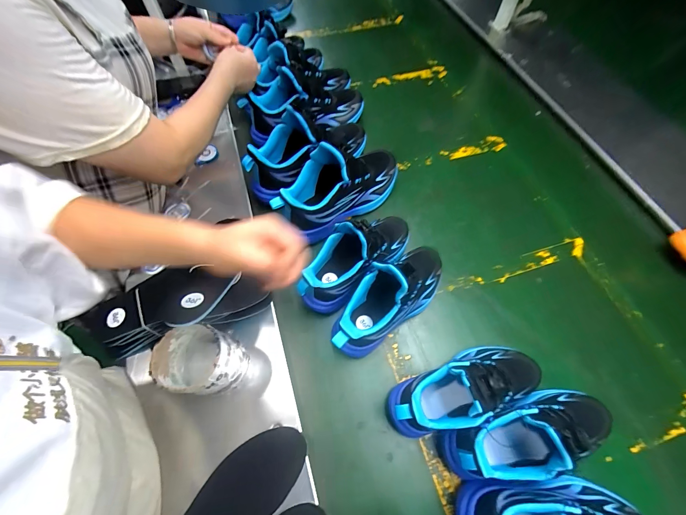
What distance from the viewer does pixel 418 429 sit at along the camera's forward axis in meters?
0.401

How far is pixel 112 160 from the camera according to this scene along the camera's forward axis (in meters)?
0.355

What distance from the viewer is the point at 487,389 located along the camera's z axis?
35.6 cm

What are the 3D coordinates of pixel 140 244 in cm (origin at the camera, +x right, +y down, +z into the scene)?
(-19.7, -1.2, 28.7)

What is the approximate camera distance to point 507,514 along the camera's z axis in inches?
12.88

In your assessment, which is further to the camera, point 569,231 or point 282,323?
point 569,231

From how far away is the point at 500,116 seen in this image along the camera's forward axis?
86.5 centimetres

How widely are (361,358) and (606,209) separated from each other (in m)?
0.661

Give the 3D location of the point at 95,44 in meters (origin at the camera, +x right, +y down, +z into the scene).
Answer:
(-0.272, -0.234, 0.325)

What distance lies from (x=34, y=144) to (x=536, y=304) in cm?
72.9

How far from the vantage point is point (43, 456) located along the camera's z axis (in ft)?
0.606

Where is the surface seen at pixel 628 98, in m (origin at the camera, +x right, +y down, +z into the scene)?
(0.703, -0.391, 0.728)

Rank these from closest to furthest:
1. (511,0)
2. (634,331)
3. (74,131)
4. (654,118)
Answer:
(74,131)
(634,331)
(654,118)
(511,0)

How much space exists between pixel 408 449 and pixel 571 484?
0.213 meters

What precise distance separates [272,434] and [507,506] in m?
0.300

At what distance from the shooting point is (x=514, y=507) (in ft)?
1.105

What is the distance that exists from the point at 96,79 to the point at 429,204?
22.17 inches

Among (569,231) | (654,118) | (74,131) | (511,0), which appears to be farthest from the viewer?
(511,0)

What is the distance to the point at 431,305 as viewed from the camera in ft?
1.754

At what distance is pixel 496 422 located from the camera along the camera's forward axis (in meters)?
0.372

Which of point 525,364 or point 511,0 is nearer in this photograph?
point 525,364

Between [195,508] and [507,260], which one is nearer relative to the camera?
[195,508]

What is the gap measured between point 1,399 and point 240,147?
71.6 cm
